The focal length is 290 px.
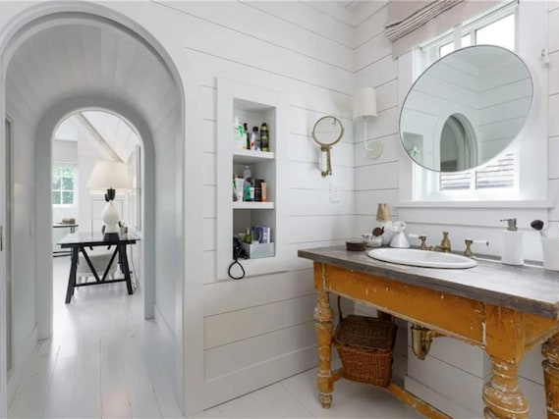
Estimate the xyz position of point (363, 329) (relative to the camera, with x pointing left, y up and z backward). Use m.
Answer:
(-0.50, -0.71, -1.75)

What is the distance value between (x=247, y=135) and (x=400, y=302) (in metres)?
1.26

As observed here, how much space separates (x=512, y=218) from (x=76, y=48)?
2675 millimetres

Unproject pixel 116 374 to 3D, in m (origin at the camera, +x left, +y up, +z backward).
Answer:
(1.13, -1.14, -1.97)

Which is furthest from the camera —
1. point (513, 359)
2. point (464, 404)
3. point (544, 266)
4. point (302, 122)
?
point (302, 122)

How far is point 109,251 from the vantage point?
13.2ft

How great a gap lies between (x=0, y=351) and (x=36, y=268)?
1.56 meters

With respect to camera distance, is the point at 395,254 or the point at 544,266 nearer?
the point at 544,266

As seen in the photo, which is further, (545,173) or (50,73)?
(50,73)

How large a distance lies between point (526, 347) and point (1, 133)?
2.10 meters

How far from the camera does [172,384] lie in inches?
73.7

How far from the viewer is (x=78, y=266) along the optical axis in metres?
3.77

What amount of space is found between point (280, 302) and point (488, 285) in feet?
3.91

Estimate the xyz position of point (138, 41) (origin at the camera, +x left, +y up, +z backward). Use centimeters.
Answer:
(75, 89, -151)

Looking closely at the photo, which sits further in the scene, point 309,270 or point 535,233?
point 309,270

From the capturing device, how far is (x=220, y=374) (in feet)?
5.45

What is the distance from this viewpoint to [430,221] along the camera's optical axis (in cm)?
181

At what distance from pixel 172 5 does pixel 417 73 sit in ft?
4.92

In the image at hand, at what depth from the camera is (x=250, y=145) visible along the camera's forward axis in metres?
1.84

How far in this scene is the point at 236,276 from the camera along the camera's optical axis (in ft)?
5.59

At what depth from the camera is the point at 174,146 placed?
87.5 inches

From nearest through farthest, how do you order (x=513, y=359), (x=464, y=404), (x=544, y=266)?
1. (x=513, y=359)
2. (x=544, y=266)
3. (x=464, y=404)

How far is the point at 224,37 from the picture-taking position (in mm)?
1668
